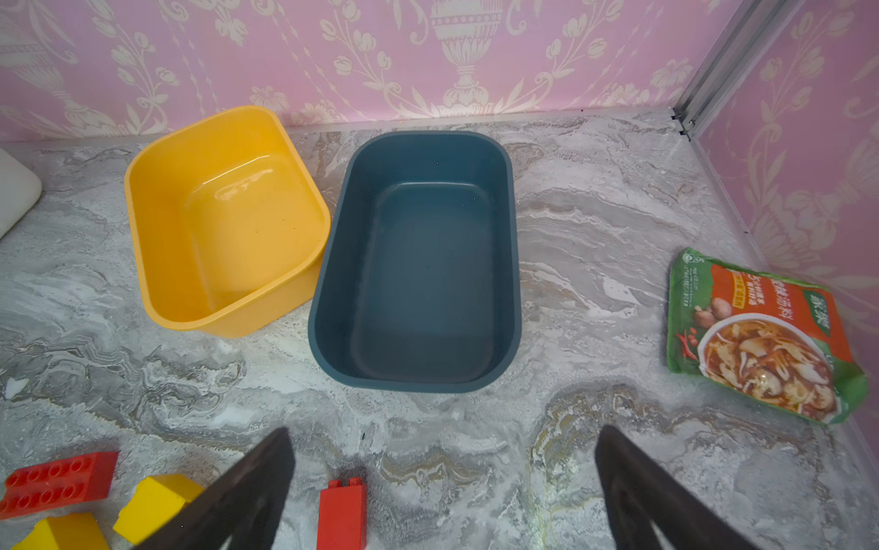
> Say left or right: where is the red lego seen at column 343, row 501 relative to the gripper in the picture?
Left.
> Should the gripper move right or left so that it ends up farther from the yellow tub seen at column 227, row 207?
Right.
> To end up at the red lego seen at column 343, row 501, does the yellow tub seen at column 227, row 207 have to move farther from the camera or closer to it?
Closer.
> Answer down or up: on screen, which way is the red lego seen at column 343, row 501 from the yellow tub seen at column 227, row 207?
Down.
